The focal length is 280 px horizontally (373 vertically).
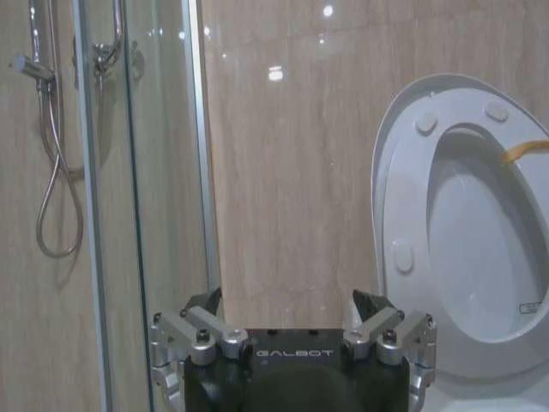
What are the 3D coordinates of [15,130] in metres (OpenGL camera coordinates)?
(-0.899, 0.204, -0.953)

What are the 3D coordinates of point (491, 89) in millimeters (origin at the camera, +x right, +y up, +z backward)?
(471, 196, -601)

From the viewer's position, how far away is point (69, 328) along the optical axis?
0.902 m

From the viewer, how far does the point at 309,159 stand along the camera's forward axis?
865 millimetres

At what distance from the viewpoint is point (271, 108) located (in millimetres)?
883

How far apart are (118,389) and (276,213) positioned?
0.528m

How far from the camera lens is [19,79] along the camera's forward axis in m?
0.960

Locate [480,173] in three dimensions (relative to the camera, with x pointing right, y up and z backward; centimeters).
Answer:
(43.0, 5.6, -57.9)

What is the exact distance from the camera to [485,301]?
1.831 feet

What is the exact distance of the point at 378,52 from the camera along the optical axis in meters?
0.869

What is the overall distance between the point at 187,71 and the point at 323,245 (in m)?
0.577

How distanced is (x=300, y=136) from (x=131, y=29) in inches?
19.67

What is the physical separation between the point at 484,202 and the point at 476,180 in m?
0.038

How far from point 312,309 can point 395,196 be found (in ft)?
1.373

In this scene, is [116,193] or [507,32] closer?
[116,193]

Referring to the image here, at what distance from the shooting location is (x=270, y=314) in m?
0.842

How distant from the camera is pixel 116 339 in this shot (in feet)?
1.458

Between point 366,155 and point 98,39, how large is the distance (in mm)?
700

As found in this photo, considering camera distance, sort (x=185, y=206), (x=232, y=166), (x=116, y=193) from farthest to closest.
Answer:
(x=232, y=166) > (x=185, y=206) > (x=116, y=193)

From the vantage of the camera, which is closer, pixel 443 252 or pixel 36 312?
pixel 443 252

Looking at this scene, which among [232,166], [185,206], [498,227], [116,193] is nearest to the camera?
[116,193]

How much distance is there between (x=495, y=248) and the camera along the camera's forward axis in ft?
1.849

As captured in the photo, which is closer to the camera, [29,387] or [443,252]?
[443,252]
